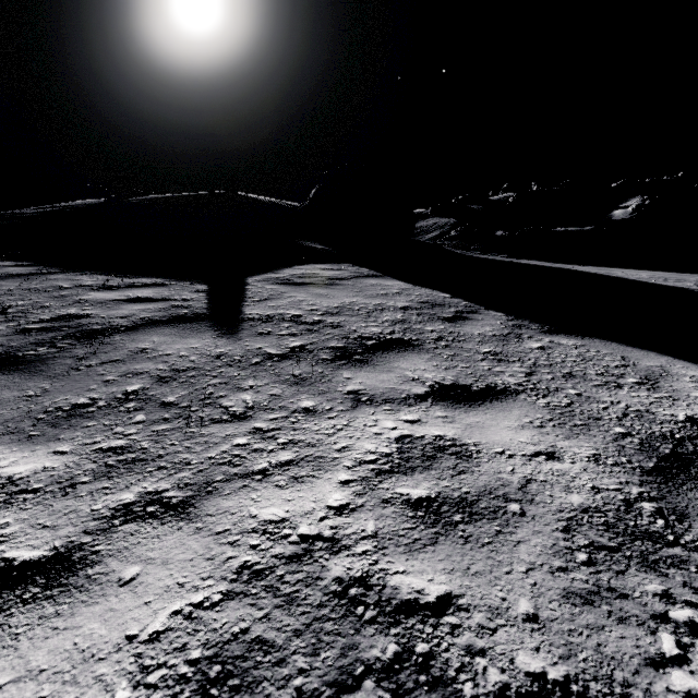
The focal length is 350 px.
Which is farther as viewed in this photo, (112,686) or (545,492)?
(545,492)

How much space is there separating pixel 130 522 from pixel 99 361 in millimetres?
2053

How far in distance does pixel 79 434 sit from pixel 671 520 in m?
2.81

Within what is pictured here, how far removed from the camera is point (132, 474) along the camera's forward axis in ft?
5.06

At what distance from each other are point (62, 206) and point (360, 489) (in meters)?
18.9

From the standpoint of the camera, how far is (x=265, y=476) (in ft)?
4.94

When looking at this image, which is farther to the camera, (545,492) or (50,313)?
(50,313)

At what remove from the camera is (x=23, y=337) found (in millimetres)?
3240

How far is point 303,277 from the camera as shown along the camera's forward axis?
260 inches

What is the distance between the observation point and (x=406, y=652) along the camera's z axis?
0.84 meters

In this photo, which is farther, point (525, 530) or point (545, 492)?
point (545, 492)

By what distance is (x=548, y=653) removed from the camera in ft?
2.78

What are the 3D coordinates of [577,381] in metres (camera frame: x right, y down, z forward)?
(1.74, 0.25, 2.66)

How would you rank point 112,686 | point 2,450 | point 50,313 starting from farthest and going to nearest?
point 50,313 > point 2,450 > point 112,686

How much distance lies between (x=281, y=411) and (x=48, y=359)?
83.9 inches

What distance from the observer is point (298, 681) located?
770 mm

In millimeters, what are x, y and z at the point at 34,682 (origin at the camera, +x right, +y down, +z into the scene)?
(-680, 720, 754)

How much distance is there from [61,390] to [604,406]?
3.63 meters

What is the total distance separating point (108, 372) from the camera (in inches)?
104

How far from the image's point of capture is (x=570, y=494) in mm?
1445

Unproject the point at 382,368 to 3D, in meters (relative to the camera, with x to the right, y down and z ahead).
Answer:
(0.27, 0.15, 2.80)

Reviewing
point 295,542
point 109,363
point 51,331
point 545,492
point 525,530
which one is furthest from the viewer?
point 51,331

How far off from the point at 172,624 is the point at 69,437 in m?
1.53
